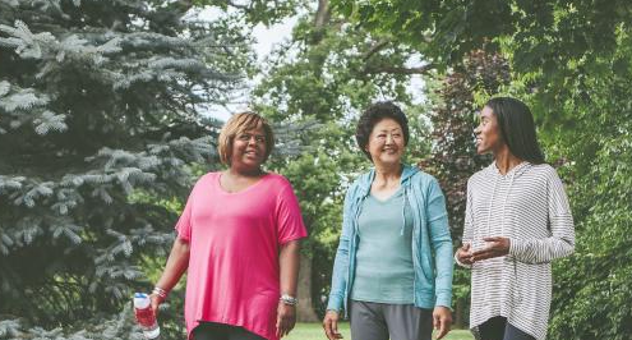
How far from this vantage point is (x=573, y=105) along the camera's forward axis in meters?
10.6

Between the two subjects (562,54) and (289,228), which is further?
(562,54)

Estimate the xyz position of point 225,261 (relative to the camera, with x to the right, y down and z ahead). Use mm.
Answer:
(-432, 436, 4913)

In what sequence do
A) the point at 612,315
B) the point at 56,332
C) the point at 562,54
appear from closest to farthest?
1. the point at 56,332
2. the point at 562,54
3. the point at 612,315

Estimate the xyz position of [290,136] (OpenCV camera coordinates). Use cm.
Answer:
(-22, -29, 898)

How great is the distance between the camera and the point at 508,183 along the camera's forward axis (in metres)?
4.99

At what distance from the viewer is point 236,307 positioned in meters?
4.88

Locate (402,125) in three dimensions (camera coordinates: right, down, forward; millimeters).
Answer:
(454, -230, 5346)

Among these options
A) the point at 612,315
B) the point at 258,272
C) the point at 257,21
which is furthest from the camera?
the point at 257,21

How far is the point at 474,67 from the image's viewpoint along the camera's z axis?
23.9 metres

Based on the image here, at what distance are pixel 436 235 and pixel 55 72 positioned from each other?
4.03 metres

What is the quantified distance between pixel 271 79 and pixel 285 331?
74.7 ft

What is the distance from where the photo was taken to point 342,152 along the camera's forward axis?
28264 mm

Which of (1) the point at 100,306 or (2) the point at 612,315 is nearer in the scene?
(1) the point at 100,306

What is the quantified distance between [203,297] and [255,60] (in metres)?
24.1

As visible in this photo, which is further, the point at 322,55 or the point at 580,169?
the point at 322,55

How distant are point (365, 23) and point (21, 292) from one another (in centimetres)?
397

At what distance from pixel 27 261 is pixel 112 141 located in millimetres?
1181

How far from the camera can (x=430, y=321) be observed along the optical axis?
5.09 meters

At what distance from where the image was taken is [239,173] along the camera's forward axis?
513 centimetres

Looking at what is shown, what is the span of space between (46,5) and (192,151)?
156 centimetres

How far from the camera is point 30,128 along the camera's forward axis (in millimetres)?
7936

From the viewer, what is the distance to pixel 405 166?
535cm
